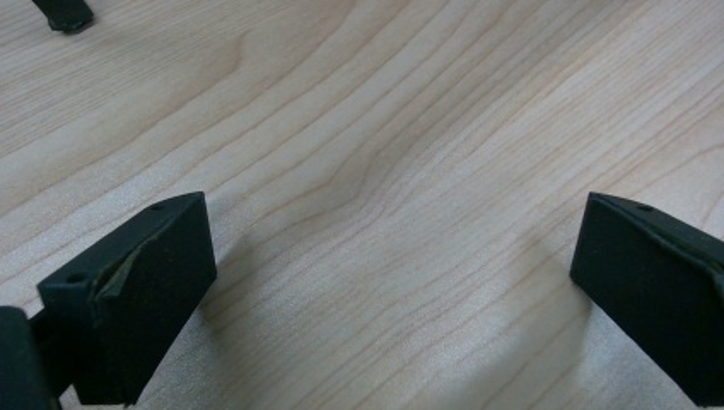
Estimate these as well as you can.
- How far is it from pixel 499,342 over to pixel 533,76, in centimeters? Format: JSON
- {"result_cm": 6.4}
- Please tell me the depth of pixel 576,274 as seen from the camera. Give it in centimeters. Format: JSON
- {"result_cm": 6.8}
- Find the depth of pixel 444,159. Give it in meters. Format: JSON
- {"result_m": 0.081}
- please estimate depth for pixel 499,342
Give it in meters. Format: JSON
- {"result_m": 0.066}
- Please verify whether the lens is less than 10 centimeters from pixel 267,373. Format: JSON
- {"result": true}
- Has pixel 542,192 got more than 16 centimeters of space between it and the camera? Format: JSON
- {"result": false}
